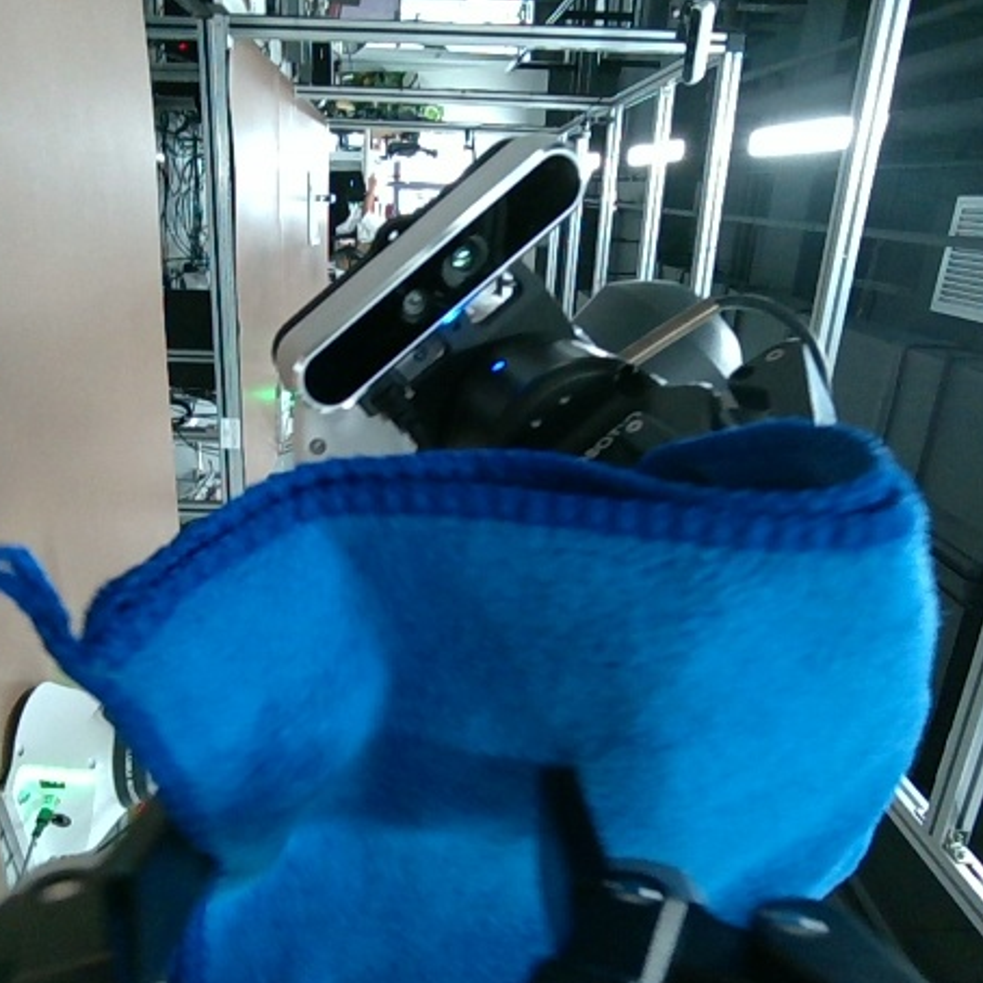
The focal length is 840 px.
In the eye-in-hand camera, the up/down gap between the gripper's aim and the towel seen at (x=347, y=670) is 41 millimeters up.
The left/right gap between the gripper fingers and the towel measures 2 millimeters left.
